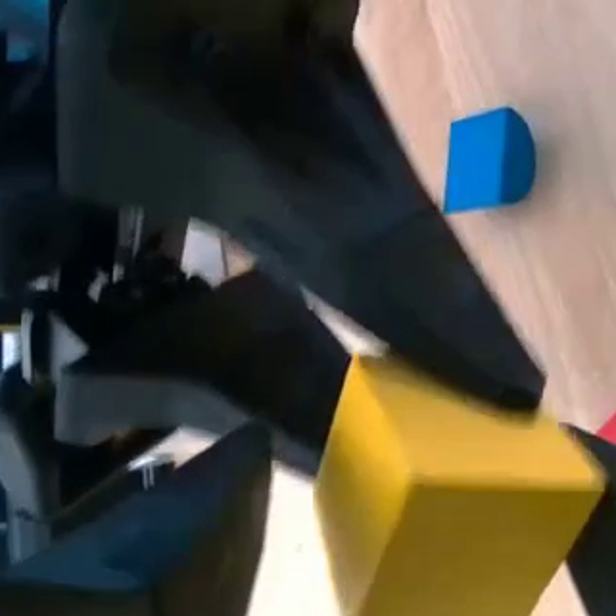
Suppose the blue block located at x=490, y=169 gets nudged to the left in the picture; would it end up more centred?
Answer: yes
Relative to the yellow block located at x=461, y=486, is steering to the right a move toward or away from it?
Answer: toward
To blur out the yellow block located at x=461, y=486 for privacy, which half of the image can stay sharp, left or right?
Answer: left
